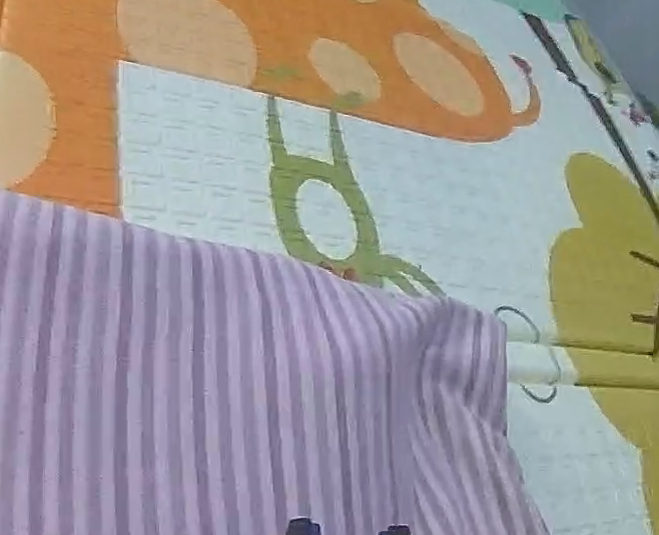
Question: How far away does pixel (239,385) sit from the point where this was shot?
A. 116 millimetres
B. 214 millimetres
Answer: B.

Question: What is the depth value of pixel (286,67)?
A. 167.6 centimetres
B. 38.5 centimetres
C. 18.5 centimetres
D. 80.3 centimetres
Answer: B.

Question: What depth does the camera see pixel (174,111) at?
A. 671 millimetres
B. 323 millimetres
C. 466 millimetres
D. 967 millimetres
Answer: B.

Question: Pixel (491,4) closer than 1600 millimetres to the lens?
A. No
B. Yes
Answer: B.

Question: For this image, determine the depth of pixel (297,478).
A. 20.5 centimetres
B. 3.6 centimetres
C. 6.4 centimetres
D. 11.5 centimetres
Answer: A.

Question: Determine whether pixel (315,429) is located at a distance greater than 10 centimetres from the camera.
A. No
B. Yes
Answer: B.

